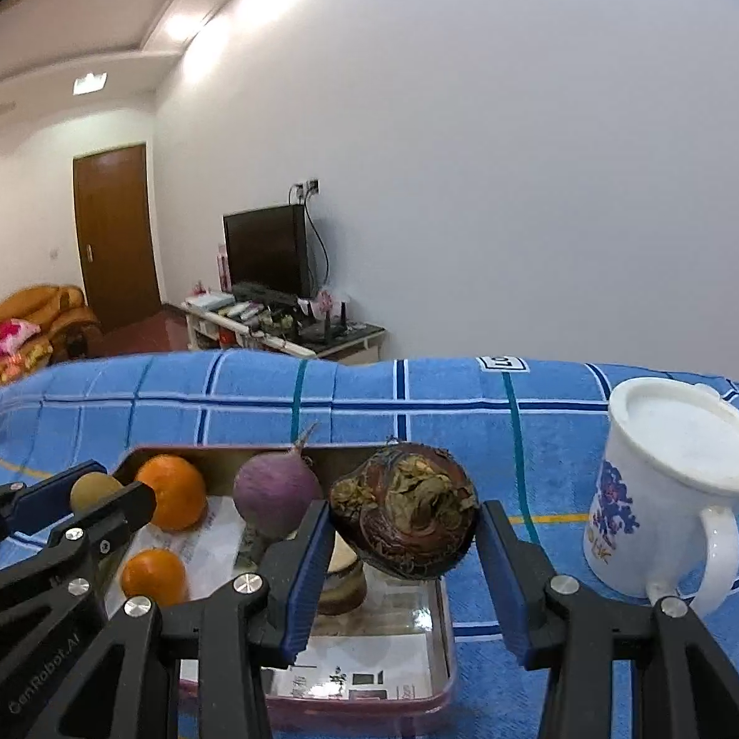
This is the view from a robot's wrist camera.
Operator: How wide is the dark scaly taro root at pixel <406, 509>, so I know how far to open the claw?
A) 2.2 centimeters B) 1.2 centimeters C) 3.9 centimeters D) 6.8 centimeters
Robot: C) 3.9 centimeters
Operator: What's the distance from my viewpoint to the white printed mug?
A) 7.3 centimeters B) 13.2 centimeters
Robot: B) 13.2 centimeters
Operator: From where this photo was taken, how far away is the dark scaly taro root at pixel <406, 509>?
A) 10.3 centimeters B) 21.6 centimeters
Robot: A) 10.3 centimeters
